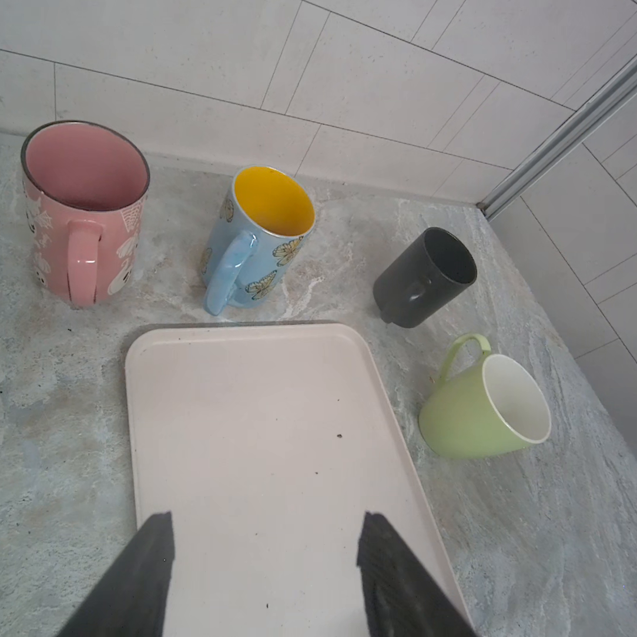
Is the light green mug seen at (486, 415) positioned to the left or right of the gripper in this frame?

right

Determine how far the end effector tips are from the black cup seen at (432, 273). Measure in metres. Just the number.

0.409

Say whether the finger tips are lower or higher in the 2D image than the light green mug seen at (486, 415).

lower

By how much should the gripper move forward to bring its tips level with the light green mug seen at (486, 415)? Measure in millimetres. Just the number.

217

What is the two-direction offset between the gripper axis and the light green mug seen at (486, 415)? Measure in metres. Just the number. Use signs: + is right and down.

[0.206, 0.156]

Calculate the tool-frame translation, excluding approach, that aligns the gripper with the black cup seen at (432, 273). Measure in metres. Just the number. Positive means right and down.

[0.194, 0.081]

